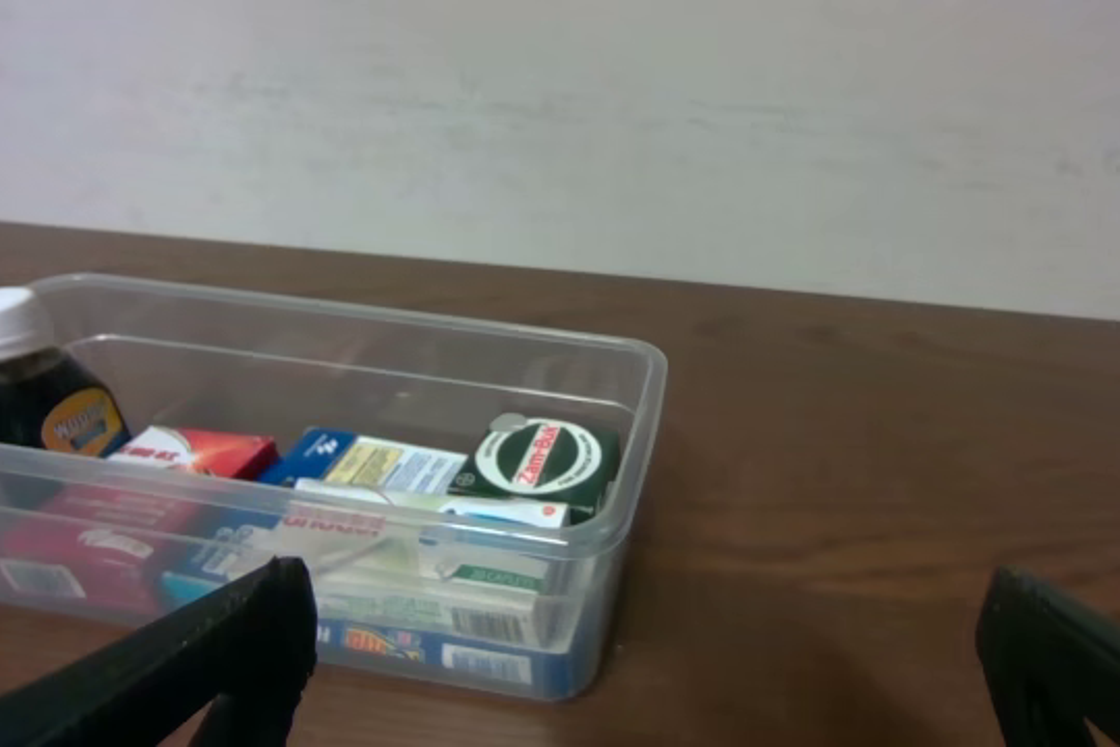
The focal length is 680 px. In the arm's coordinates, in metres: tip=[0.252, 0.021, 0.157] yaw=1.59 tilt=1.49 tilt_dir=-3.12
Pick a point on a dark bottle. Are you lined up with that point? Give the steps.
Dark bottle: at (54, 413)
Spot straight below the gripper: below the image
Error right in the image ≈ -0.259 m
Error up in the image ≈ 0.176 m
Image right, in the arm's axes = (cos(yaw), sin(yaw)) = (cos(1.59), sin(1.59)) = (-0.019, 1.000)
Image up, in the arm's axes = (-sin(yaw), cos(yaw)) = (-1.000, -0.019)
Move = error right * image right + error up * image up = -0.259 * (-0.019, 1.000) + 0.176 * (-1.000, -0.019) = (-0.171, -0.262) m
Goal = tip + move = (0.252, 0.021) + (-0.171, -0.262) = (0.081, -0.241) m
Length of the move = sqrt((-0.171)^2 + (-0.262)^2) = 0.313 m
Lined up (within 0.02 m)? 0.313 >= 0.02, so no
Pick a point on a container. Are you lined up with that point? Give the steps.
Container: at (233, 362)
Spot straight below the gripper: below the image
Error right in the image ≈ -0.219 m
Error up in the image ≈ 0.243 m
Image right, in the arm's axes = (cos(yaw), sin(yaw)) = (cos(1.59), sin(1.59)) = (-0.019, 1.000)
Image up, in the arm's axes = (-sin(yaw), cos(yaw)) = (-1.000, -0.019)
Move = error right * image right + error up * image up = -0.219 * (-0.019, 1.000) + 0.243 * (-1.000, -0.019) = (-0.239, -0.224) m
Goal = tip + move = (0.252, 0.021) + (-0.239, -0.224) = (0.013, -0.203) m
Length of the move = sqrt((-0.239)^2 + (-0.224)^2) = 0.328 m
Lined up (within 0.02 m)? 0.328 >= 0.02, so no
